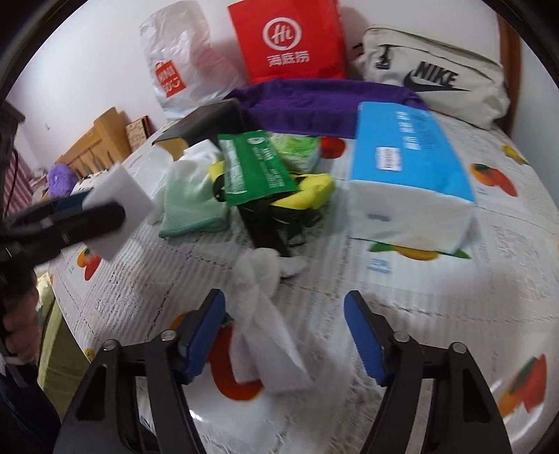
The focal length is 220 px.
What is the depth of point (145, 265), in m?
0.178
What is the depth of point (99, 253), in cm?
9.1
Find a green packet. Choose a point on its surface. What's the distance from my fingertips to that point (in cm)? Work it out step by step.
Where the fingertips would meet: pixel (285, 296), depth ≈ 12.9 cm
Green packet: pixel (252, 171), depth ≈ 16.8 cm
Ahead = object depth − fingertip depth = 16.8 − 12.9 = 3.9 cm
Right of the fingertips ≈ -2.7 cm
Down from the fingertips ≈ -9.0 cm
Total distance = √(ahead² + right² + down²) = √(3.9² + (-2.7)² + (-9.0)²) = 10.2 cm
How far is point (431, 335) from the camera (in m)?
0.100
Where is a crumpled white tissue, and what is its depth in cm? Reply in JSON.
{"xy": [260, 311], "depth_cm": 12.0}
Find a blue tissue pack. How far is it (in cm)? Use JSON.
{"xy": [409, 175], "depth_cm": 10.9}
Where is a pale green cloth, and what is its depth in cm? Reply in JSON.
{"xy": [189, 203], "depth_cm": 18.9}
